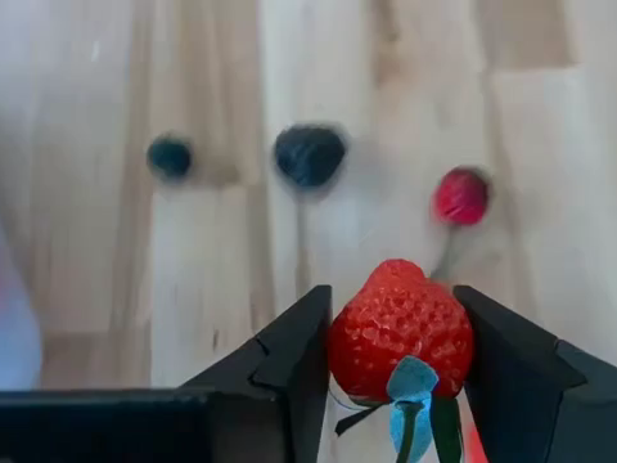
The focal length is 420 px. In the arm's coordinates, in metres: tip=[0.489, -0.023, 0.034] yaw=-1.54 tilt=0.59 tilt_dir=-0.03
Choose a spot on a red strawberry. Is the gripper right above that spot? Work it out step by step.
Red strawberry: at (402, 319)
Going straight down, the gripper lands at: (400, 307)
Error right in the image ≈ -0.002 m
Error up in the image ≈ -0.004 m
Image right, in the arm's axes = (cos(yaw), sin(yaw)) = (cos(-1.54), sin(-1.54)) = (0.031, -1.000)
Image up, in the arm's axes = (-sin(yaw), cos(yaw)) = (1.000, 0.031)
Move = error right × image right + error up × image up = -0.002 × (0.031, -1.000) + (-0.004) × (1.000, 0.031) = (-0.004, 0.002) m
Target = tip + move = (0.489, -0.023) + (-0.004, 0.002) = (0.485, -0.021) m
Distance to move = √((-0.004)² + 0.002²) = 0.004 m
Lined up (within 0.02 m)? 0.004 < 0.02, so yes
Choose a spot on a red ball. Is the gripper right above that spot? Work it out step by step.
Red ball: at (463, 192)
Going straight down, the gripper lands at: (400, 307)
Error right in the image ≈ 0.026 m
Error up in the image ≈ 0.041 m
Image right, in the arm's axes = (cos(yaw), sin(yaw)) = (cos(-1.54), sin(-1.54)) = (0.031, -1.000)
Image up, in the arm's axes = (-sin(yaw), cos(yaw)) = (1.000, 0.031)
Move = error right × image right + error up × image up = 0.026 × (0.031, -1.000) + 0.041 × (1.000, 0.031) = (0.042, -0.025) m
Target = tip + move = (0.489, -0.023) + (0.042, -0.025) = (0.531, -0.048) m
Distance to move = √(0.042² + (-0.025)²) = 0.049 m
Lined up (within 0.02 m)? 0.049 ≥ 0.02, so no
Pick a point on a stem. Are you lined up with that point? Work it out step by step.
Stem: at (411, 407)
Going straight down, the gripper lands at: (400, 307)
Error right in the image ≈ -0.001 m
Error up in the image ≈ -0.021 m
Image right, in the arm's axes = (cos(yaw), sin(yaw)) = (cos(-1.54), sin(-1.54)) = (0.031, -1.000)
Image up, in the arm's axes = (-sin(yaw), cos(yaw)) = (1.000, 0.031)
Move = error right × image right + error up × image up = -0.001 × (0.031, -1.000) + (-0.021) × (1.000, 0.031) = (-0.021, 0.000) m
Target = tip + move = (0.489, -0.023) + (-0.021, 0.000) = (0.468, -0.023) m
Distance to move = √((-0.021)² + 0.000²) = 0.021 m
Lined up (within 0.02 m)? 0.021 ≥ 0.02, so no
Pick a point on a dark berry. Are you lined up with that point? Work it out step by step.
Dark berry: at (309, 149)
Going straight down, the gripper lands at: (400, 307)
Error right in the image ≈ -0.026 m
Error up in the image ≈ 0.055 m
Image right, in the arm's axes = (cos(yaw), sin(yaw)) = (cos(-1.54), sin(-1.54)) = (0.031, -1.000)
Image up, in the arm's axes = (-sin(yaw), cos(yaw)) = (1.000, 0.031)
Move = error right × image right + error up × image up = -0.026 × (0.031, -1.000) + 0.055 × (1.000, 0.031) = (0.054, 0.028) m
Target = tip + move = (0.489, -0.023) + (0.054, 0.028) = (0.543, 0.005) m
Distance to move = √(0.054² + 0.028²) = 0.061 m
Lined up (within 0.02 m)? 0.061 ≥ 0.02, so no
